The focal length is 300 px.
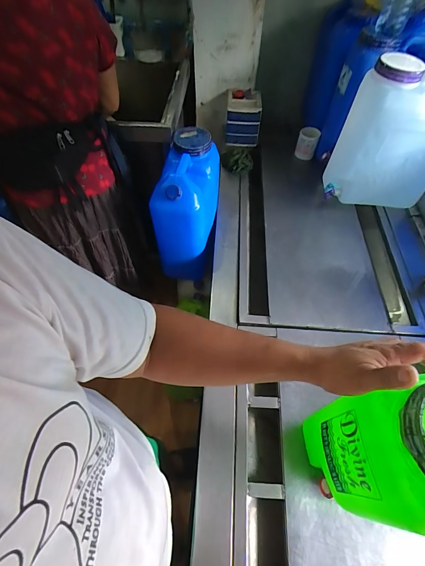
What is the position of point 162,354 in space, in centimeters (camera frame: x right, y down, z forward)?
(-6.2, 8.8, 37.0)

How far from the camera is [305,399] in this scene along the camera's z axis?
0.70m

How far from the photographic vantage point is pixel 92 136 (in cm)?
83.3

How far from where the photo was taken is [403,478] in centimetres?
32.6

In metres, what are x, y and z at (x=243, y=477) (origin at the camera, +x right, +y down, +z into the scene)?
(0.067, 0.425, 0.658)

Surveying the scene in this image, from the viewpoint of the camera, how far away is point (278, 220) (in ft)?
3.39

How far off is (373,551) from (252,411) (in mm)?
324

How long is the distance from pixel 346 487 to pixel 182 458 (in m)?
0.79

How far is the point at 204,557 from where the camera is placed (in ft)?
1.93

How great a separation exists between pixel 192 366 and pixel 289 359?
11.7cm

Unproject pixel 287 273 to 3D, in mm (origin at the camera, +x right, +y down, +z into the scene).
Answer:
(235, -29, 935)

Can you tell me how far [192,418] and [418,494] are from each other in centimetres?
99.4

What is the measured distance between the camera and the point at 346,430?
44.4 cm

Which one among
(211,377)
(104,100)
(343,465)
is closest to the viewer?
(211,377)

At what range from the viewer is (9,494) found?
0.620 feet

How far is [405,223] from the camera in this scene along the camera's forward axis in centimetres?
101.5

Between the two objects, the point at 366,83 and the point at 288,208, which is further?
the point at 288,208

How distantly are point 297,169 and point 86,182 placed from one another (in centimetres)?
78.0

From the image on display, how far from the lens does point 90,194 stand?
892 mm

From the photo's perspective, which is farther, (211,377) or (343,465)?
(343,465)

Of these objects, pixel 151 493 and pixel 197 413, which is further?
pixel 197 413

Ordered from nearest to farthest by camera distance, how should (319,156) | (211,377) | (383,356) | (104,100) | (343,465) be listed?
(383,356)
(211,377)
(343,465)
(104,100)
(319,156)

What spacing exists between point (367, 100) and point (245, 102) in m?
0.49
